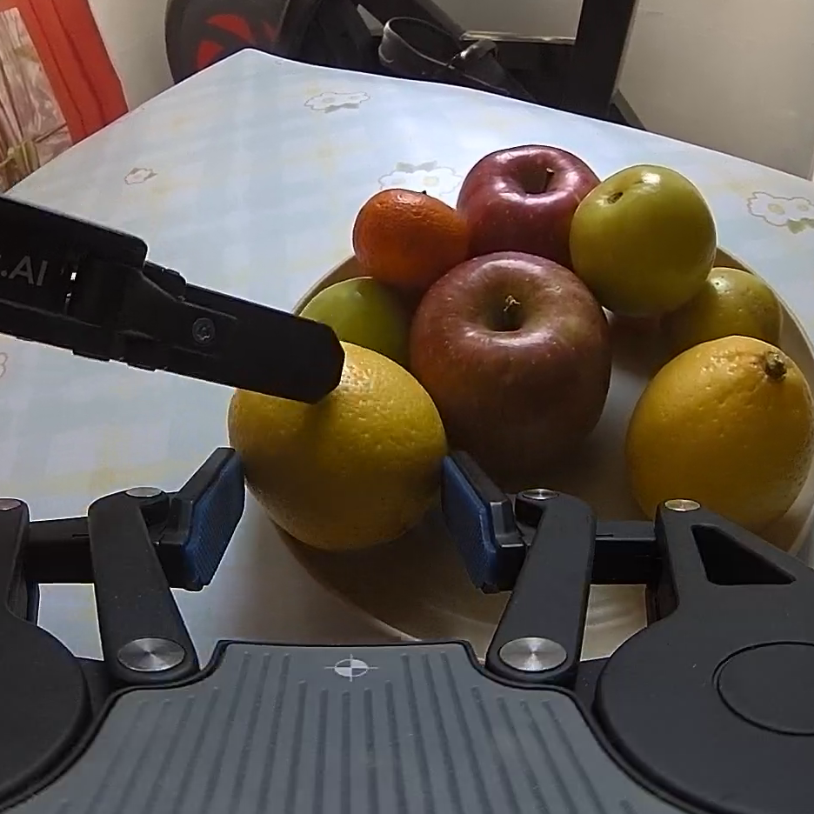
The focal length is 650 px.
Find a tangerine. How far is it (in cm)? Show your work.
Pixel: (409, 236)
Edge pixels: (353, 231), (467, 249)
Apparent size = √((467 - 353)² + (249 - 231)²) = 115 px
Physical size ≈ 3.8 cm
Distance = focal length · physical size / apparent size = 650 · 3.8 / 115 = 21.5 cm
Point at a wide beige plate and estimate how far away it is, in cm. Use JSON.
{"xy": [414, 585], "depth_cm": 16.7}
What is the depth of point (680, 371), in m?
0.155
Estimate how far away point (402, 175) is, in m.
0.359
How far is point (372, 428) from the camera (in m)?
0.136
